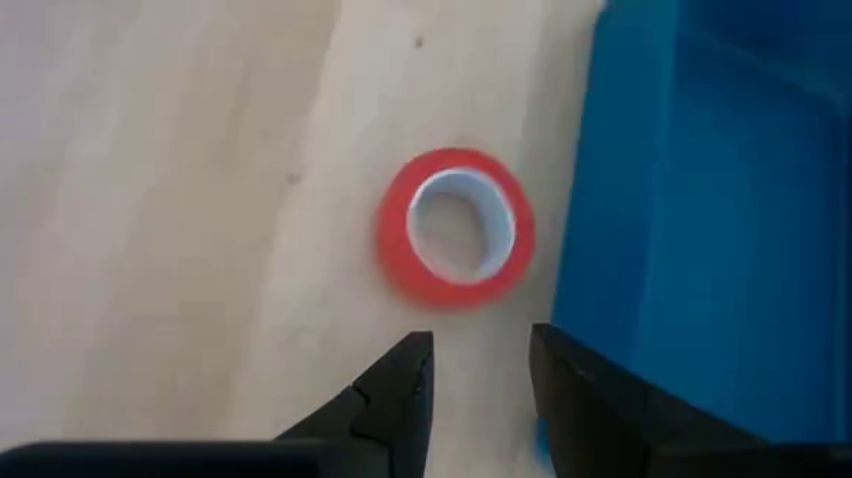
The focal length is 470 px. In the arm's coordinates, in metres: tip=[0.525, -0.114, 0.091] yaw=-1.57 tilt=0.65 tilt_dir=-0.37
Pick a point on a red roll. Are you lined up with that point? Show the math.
Red roll: pixel (460, 173)
Going straight down, the gripper lands at: (405, 356)
Gap right in the image ≈ 0.014 m
Gap up in the image ≈ 0.069 m
Image right, in the arm's axes = (cos(yaw), sin(yaw)) = (cos(-1.57), sin(-1.57)) = (0.001, -1.000)
Image up, in the arm's axes = (-sin(yaw), cos(yaw)) = (1.000, 0.001)
Move = gap right * image right + gap up * image up = 0.014 * (0.001, -1.000) + 0.069 * (1.000, 0.001) = (0.069, -0.014) m
New position = tip + move = (0.525, -0.114) + (0.069, -0.014) = (0.594, -0.128) m
Length of the move = sqrt(0.069^2 + (-0.014)^2) = 0.070 m
Lined up (within 0.02 m)? 0.070 >= 0.02, so no
